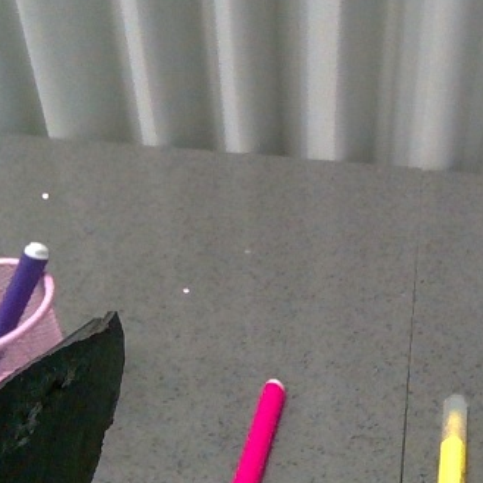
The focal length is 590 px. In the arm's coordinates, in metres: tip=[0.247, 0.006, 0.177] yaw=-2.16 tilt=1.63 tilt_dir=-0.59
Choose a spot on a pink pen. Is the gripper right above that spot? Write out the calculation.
Pink pen: pixel (254, 448)
Where the gripper would land: below the picture
Error right in the picture ≈ -0.051 m
Error up in the picture ≈ 0.172 m
Picture right, in the arm's axes = (cos(yaw), sin(yaw)) = (cos(-2.16), sin(-2.16)) = (-0.556, -0.831)
Picture up, in the arm's axes = (-sin(yaw), cos(yaw)) = (0.831, -0.556)
Move = error right × picture right + error up × picture up = -0.051 × (-0.556, -0.831) + 0.172 × (0.831, -0.556) = (0.171, -0.053) m
New position = tip + move = (0.247, 0.006) + (0.171, -0.053) = (0.418, -0.047) m
Length of the move = √(0.171² + (-0.053)²) = 0.179 m
Lined up (within 0.02 m)? 0.179 ≥ 0.02, so no
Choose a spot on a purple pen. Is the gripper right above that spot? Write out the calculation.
Purple pen: pixel (16, 292)
Where the gripper would land: below the picture
Error right in the picture ≈ -0.188 m
Error up in the picture ≈ 0.205 m
Picture right, in the arm's axes = (cos(yaw), sin(yaw)) = (cos(-2.16), sin(-2.16)) = (-0.556, -0.831)
Picture up, in the arm's axes = (-sin(yaw), cos(yaw)) = (0.831, -0.556)
Move = error right × picture right + error up × picture up = -0.188 × (-0.556, -0.831) + 0.205 × (0.831, -0.556) = (0.275, 0.042) m
New position = tip + move = (0.247, 0.006) + (0.275, 0.042) = (0.522, 0.048) m
Length of the move = √(0.275² + 0.042²) = 0.278 m
Lined up (within 0.02 m)? 0.278 ≥ 0.02, so no
